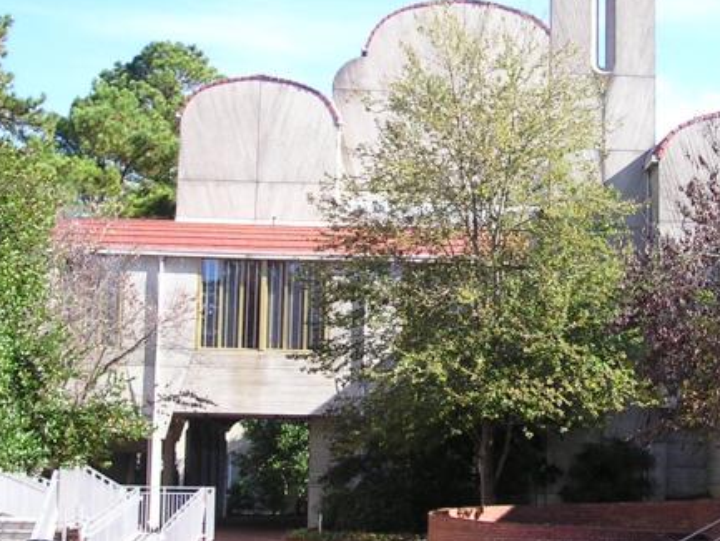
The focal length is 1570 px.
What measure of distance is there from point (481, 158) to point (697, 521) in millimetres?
8122

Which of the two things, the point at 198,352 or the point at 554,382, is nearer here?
the point at 554,382

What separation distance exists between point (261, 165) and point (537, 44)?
7940 millimetres

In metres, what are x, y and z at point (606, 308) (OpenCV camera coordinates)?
(4.67, 0.73, 29.52)

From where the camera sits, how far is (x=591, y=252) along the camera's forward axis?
97.6ft

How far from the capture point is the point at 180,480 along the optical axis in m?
41.7

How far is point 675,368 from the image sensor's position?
17809 mm

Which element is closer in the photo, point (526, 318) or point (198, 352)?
point (526, 318)

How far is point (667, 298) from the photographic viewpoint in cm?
1810

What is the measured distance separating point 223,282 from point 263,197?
3.31 meters

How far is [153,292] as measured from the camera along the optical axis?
1387 inches

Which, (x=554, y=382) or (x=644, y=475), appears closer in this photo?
(x=554, y=382)

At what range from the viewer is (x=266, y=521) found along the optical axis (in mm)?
45777

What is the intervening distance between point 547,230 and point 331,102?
1012 cm

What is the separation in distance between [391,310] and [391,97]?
4.35m

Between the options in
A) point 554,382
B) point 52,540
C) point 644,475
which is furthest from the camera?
point 644,475

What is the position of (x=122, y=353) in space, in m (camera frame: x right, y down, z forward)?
(-5.04, 1.77, 34.17)

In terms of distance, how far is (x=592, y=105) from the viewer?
3295 cm

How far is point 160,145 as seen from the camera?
5634cm

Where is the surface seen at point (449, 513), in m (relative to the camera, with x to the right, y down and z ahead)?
(1.68, 4.53, 29.34)

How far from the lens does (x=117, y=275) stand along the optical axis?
1343 inches

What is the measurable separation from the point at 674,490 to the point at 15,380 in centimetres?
2016

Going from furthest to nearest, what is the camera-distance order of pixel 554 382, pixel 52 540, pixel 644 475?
pixel 644 475 > pixel 554 382 > pixel 52 540
